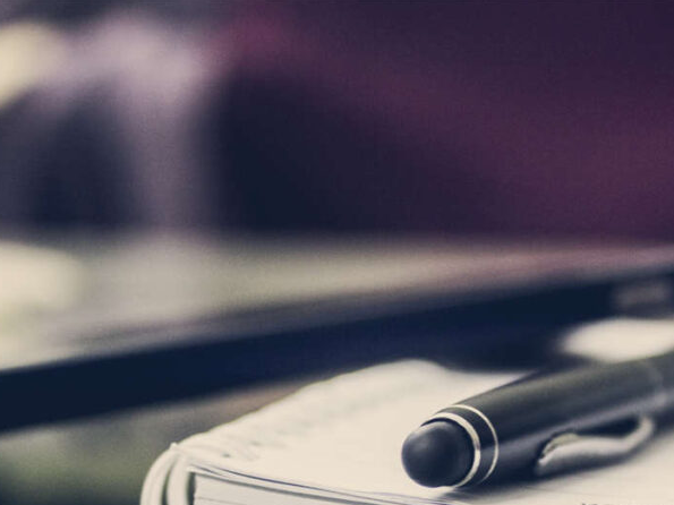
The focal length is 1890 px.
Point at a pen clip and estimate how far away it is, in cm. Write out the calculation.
Pixel: (593, 446)
Opposite edges: (535, 463), (655, 429)
Span in the image = √((655 − 535)² + (463 − 429)²) = 125 px
Real span ≈ 1.7 cm
Distance from the camera = focal length × real span / span in the image = 1890 × 1.7 / 125 = 25.7 cm
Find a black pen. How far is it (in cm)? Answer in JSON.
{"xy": [572, 416], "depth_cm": 26.1}
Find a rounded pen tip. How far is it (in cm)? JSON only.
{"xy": [437, 454], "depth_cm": 24.1}
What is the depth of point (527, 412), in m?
0.25
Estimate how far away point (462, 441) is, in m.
0.24
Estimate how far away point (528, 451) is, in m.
0.25
